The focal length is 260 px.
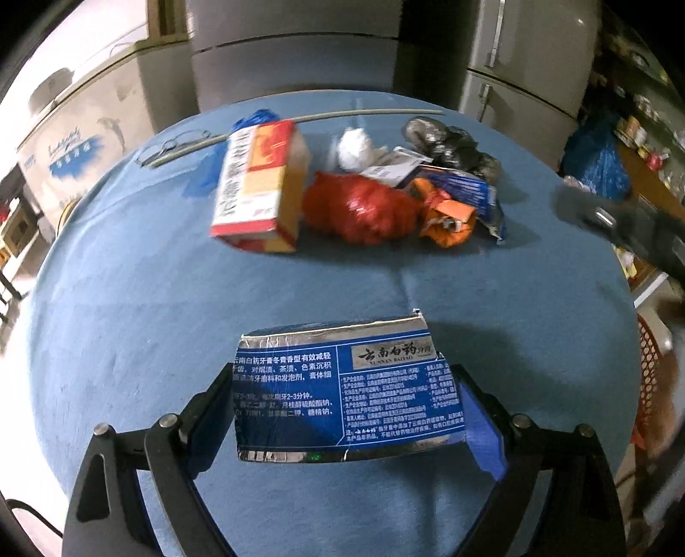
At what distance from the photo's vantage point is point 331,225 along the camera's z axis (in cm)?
17.3

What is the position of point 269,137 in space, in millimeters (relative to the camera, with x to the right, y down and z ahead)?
(-44, -96, 138)

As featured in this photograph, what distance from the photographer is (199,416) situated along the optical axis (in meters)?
0.070

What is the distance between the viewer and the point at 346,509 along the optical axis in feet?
0.311

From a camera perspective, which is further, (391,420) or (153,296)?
(153,296)

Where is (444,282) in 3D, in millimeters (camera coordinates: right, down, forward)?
(72, -7, 173)

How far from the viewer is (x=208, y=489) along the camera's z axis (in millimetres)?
94

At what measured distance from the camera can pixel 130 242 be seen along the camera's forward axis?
0.190 metres

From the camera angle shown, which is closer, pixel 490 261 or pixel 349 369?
pixel 349 369

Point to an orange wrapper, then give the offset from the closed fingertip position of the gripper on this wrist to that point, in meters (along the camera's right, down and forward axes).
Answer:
(450, 217), offset (0.082, -0.091, 0.050)

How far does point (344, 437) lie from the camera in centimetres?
8.3

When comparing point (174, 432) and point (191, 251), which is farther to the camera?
point (191, 251)

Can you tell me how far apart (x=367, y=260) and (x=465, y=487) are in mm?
157

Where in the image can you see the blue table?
[129,308]

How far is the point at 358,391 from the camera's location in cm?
9.2

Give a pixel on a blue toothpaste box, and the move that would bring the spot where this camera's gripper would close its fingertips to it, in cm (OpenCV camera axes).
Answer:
(346, 389), offset (0.2, 0.1, -3.7)

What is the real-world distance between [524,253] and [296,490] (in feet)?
0.825

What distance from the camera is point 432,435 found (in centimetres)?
8.1

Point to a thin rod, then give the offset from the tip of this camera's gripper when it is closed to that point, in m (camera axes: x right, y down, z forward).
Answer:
(335, 114), offset (-0.009, -0.327, 0.229)

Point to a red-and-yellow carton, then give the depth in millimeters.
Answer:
(257, 189), 136 millimeters

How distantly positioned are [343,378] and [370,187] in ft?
0.384

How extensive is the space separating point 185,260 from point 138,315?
5.7cm

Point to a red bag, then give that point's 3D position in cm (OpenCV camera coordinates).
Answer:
(360,205), at (1.1, -5.4, 15.5)
